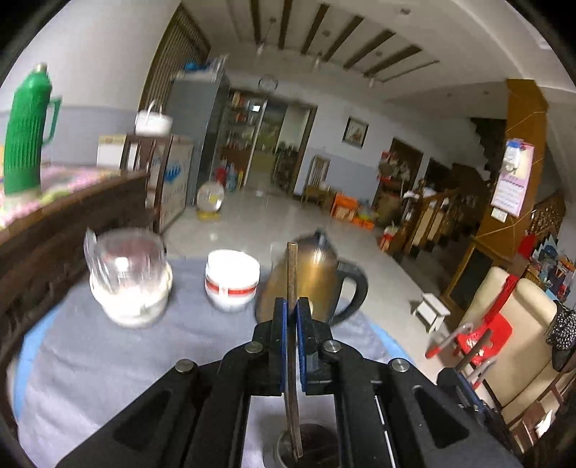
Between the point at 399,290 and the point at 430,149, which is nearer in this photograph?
the point at 399,290

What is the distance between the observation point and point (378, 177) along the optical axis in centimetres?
434.4

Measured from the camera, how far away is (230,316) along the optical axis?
446mm

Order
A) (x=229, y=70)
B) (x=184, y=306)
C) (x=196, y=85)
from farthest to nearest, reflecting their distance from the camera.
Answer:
1. (x=229, y=70)
2. (x=196, y=85)
3. (x=184, y=306)

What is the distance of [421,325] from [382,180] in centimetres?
368.0

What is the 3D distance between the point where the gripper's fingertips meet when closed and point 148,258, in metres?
0.289

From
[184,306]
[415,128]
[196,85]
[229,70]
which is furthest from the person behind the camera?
[415,128]

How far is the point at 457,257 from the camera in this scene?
2.236 metres

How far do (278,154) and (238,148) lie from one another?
35.51 inches

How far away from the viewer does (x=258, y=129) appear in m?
3.921

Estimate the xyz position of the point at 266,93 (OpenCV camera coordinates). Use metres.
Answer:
(-0.398, -2.979, 3.533)

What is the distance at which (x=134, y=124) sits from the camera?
1570 millimetres

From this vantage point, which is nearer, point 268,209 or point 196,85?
point 196,85

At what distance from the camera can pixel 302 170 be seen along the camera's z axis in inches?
167.44

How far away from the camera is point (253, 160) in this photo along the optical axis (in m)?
4.440

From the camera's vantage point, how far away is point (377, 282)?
2051 millimetres

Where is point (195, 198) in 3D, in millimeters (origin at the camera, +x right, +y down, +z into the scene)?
(-1158, -604, 2570)

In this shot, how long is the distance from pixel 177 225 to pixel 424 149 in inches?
201.21

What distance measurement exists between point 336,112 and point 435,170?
9.005 ft

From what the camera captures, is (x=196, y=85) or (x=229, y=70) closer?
(x=196, y=85)

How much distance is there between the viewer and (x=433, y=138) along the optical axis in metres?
3.829

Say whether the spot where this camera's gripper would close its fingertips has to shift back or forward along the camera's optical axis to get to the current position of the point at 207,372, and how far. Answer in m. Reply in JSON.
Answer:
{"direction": "back", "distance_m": 0.058}

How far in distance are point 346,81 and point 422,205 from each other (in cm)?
283.1

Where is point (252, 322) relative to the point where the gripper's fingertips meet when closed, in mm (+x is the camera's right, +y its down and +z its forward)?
(-74, 129, 318)

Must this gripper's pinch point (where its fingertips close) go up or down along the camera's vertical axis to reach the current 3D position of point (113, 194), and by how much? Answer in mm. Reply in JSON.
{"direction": "up", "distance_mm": 178}

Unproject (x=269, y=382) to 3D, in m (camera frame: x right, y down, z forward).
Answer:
(-0.006, 0.050, 0.069)

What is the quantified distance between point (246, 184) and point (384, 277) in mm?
3340
